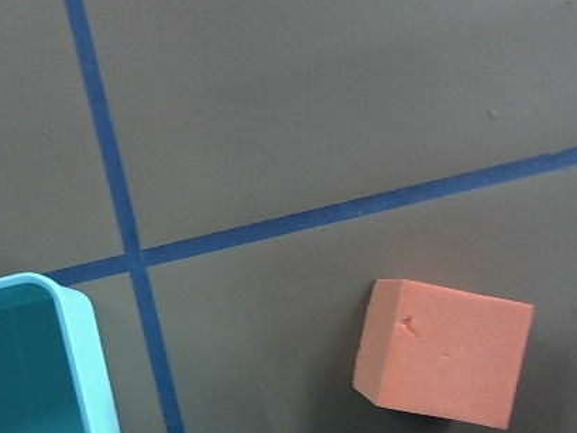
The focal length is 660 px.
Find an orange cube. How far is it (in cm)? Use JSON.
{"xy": [442, 350], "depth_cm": 30.7}
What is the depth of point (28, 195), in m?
0.360
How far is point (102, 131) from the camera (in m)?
0.359
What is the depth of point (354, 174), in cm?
36.1
